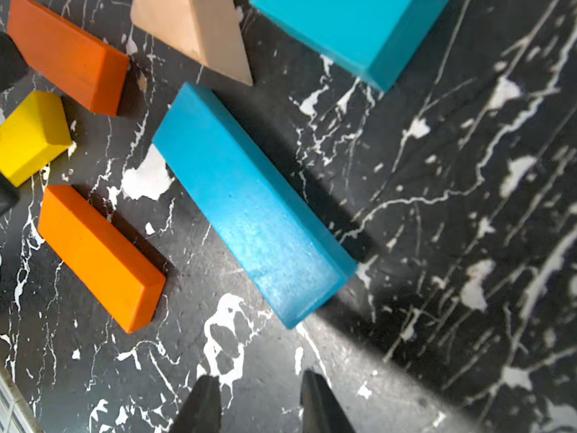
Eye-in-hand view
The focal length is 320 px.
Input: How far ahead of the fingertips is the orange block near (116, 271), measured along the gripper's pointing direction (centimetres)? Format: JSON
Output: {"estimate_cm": 6.3}
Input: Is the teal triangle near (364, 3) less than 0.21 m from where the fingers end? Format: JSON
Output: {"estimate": true}
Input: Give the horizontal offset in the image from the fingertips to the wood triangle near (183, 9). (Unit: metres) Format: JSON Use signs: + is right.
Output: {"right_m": -0.026}
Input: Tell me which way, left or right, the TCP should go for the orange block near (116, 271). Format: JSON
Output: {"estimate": "left"}
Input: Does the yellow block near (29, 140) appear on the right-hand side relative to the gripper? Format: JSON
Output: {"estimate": false}
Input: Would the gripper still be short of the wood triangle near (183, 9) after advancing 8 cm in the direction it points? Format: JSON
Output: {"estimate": false}
